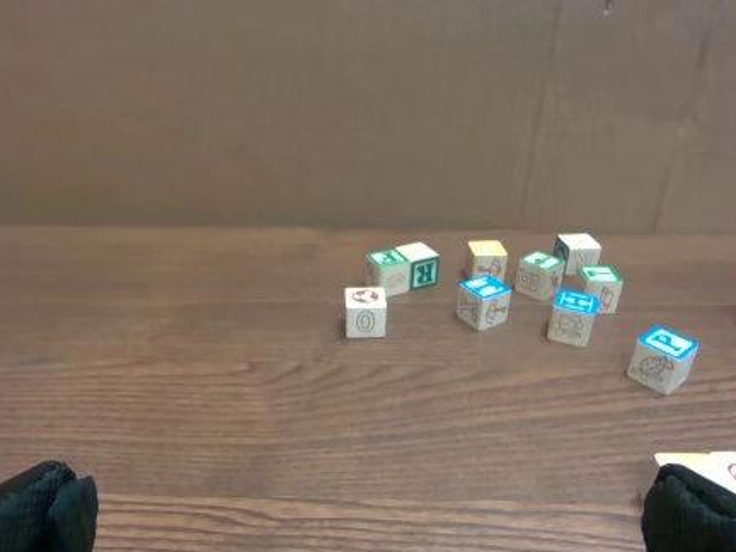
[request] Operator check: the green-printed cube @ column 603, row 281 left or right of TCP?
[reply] right
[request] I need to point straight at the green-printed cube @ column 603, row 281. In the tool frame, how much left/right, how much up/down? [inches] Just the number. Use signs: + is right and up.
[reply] [8.2, -4.4]
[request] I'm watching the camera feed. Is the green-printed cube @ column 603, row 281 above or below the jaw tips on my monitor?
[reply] above
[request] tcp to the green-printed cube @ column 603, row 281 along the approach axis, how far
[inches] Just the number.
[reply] 13.4
